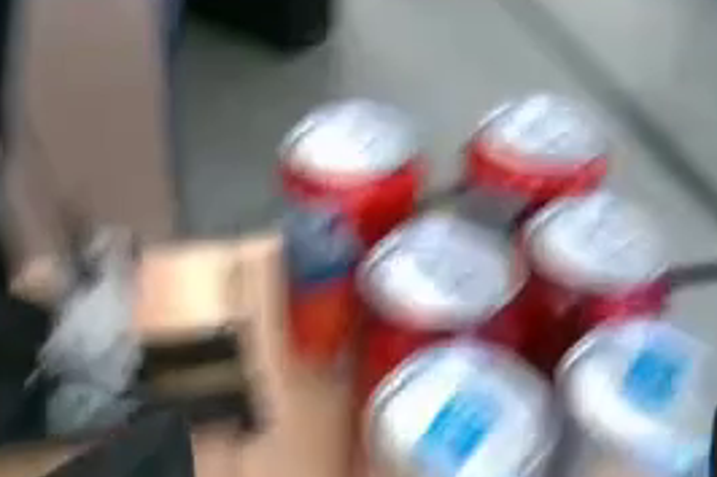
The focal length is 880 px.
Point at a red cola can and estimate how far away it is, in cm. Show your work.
Pixel: (349, 152)
Edge pixels: (351, 101), (351, 338)
Span in pixels = 338 - 101 = 237 px
Real span ≈ 10.8 cm
Distance = focal length · real span / span in pixels = 880 · 10.8 / 237 = 40.1 cm
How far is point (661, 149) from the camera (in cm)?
250.3
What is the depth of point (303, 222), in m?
0.379
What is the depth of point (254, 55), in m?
2.752
